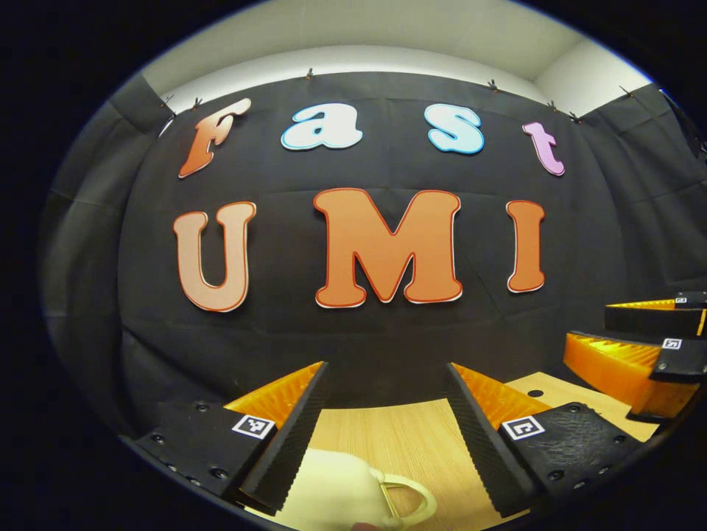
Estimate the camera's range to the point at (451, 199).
19 in
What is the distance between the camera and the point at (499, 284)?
19 in
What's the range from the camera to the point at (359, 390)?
20 in
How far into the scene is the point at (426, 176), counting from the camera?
19 in
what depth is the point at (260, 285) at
20 in
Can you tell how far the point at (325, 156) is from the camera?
19 in
